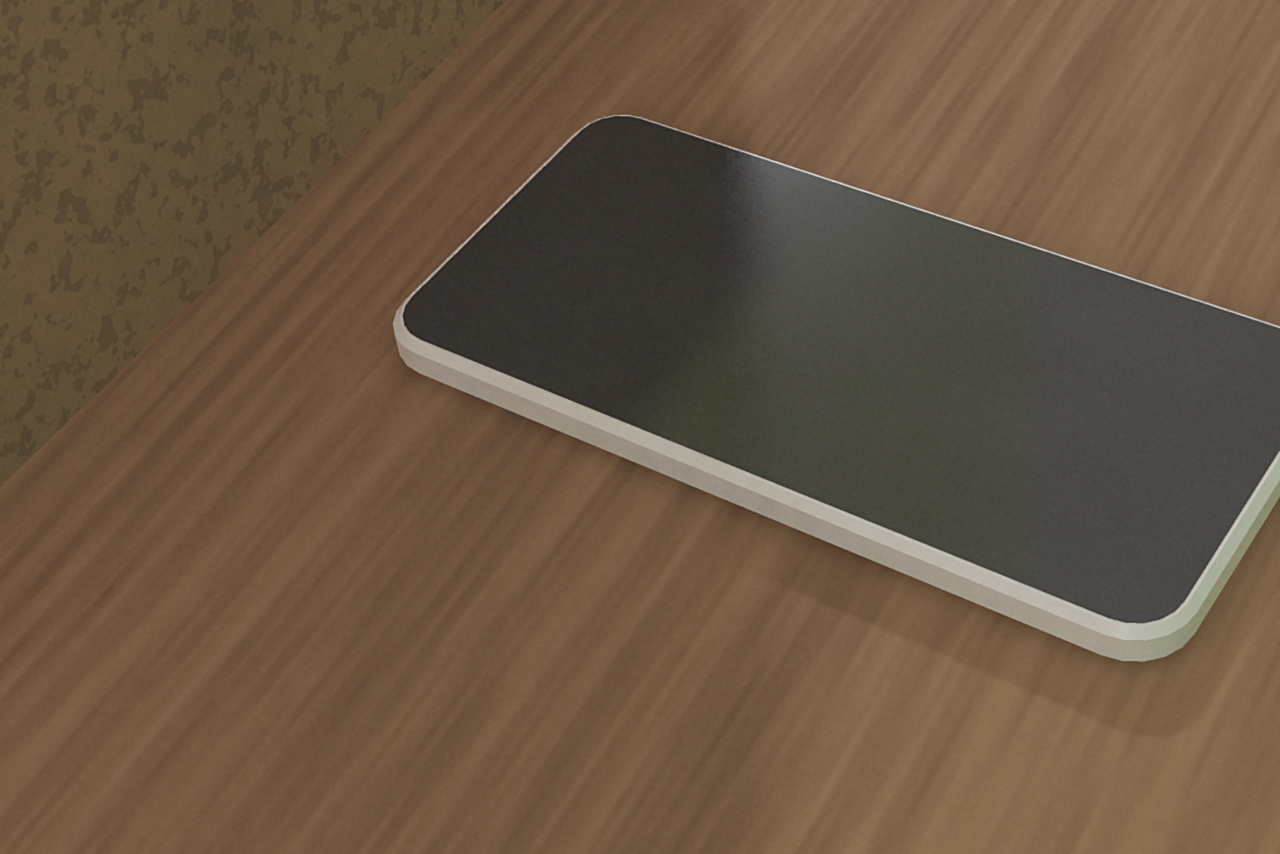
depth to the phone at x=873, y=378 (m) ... 0.38
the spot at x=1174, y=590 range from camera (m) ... 0.34
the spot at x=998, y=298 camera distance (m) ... 0.39
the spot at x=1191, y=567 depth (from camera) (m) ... 0.34
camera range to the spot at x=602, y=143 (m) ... 0.43
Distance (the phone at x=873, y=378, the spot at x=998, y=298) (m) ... 0.03
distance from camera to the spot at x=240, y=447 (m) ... 0.39
